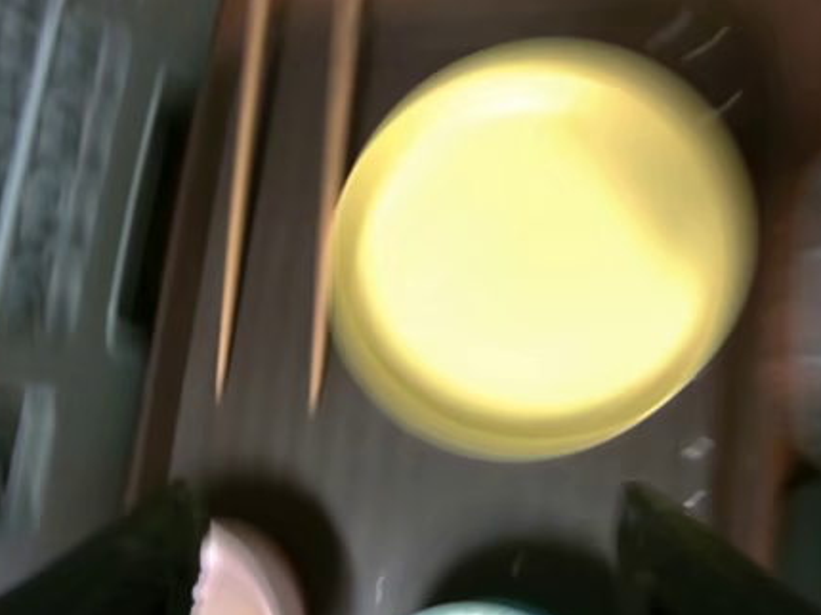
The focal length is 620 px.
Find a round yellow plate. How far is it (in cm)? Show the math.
Pixel: (545, 239)
Endpoints: (335, 249), (753, 249)
Apparent size = 753 − 335 = 418 px
Real size ≈ 18.9 cm
Depth = focal length × real size ÷ apparent size = 620 × 18.9 ÷ 418 = 28.0 cm
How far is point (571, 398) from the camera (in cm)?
28.0
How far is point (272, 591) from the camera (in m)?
0.277
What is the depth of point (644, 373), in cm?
26.9
